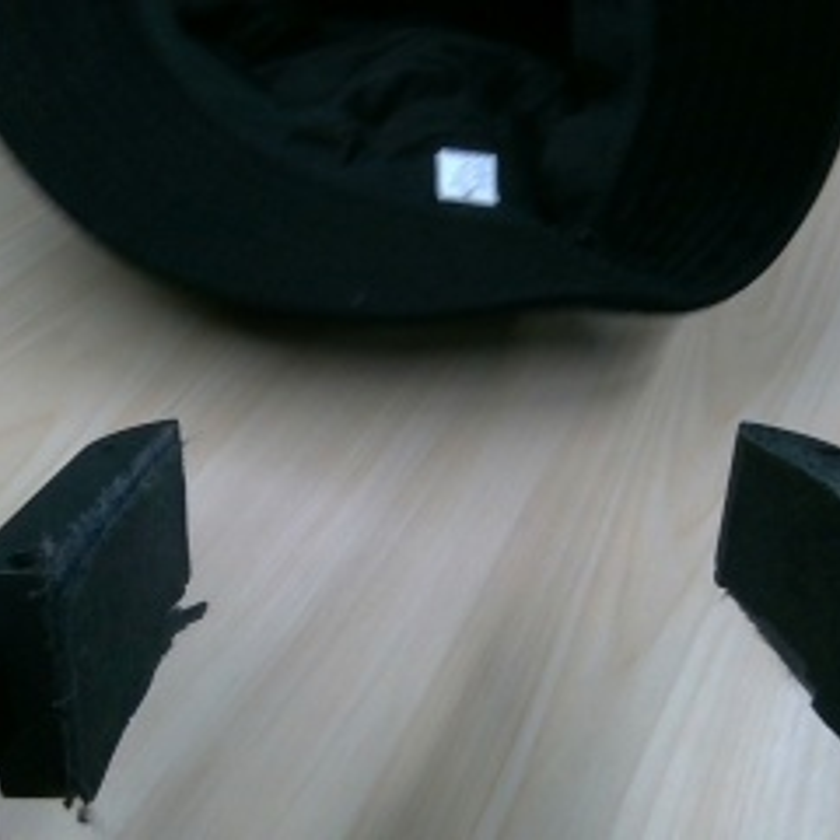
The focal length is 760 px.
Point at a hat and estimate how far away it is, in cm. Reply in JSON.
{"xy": [369, 159], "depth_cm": 27.1}
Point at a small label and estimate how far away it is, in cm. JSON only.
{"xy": [463, 166], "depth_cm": 27.5}
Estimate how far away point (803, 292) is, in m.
0.258
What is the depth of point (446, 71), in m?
0.305
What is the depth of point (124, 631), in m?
0.078
